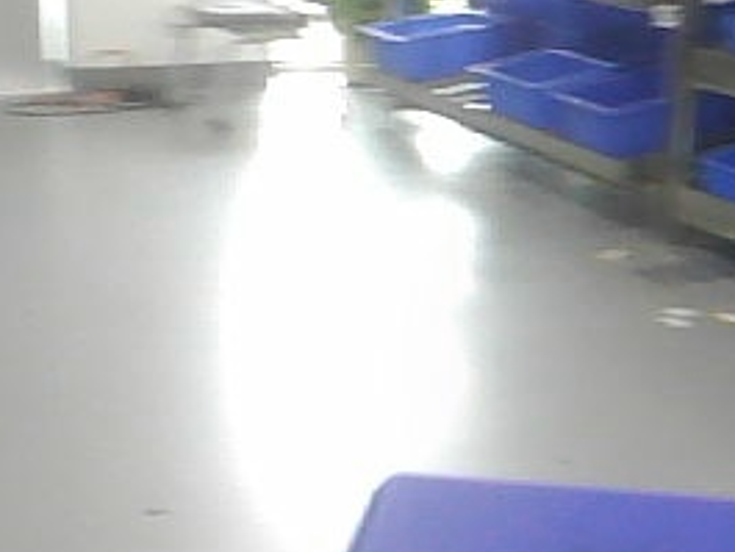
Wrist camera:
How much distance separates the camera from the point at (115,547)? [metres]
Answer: It's roughly 2.301 metres from the lens.
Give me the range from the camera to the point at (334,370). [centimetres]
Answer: Maybe 299.2 centimetres.
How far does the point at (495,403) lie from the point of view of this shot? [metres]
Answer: It's about 2.849 metres away.
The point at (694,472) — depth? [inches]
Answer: Approximately 98.9 inches.
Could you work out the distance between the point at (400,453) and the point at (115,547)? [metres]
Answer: Roughly 0.604 metres in a straight line.
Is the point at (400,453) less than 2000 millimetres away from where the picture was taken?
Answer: no
